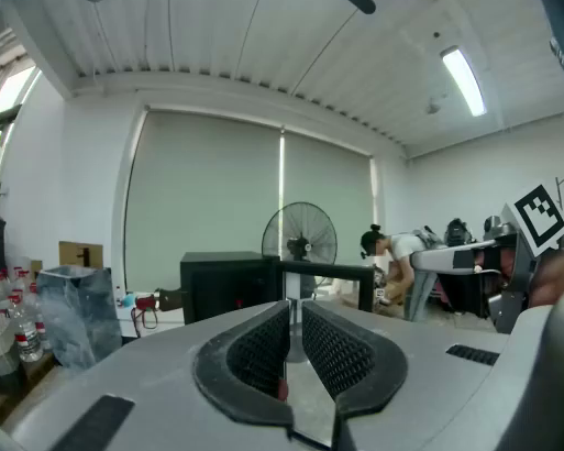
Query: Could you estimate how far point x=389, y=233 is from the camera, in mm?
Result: 2585
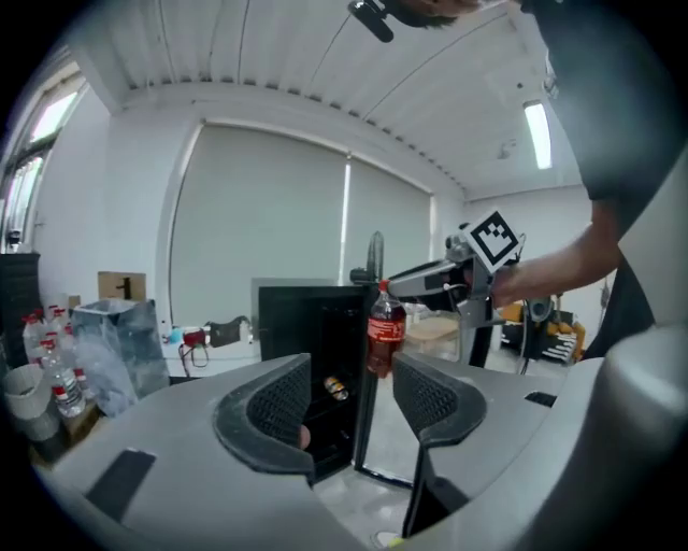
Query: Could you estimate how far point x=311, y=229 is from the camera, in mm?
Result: 1690
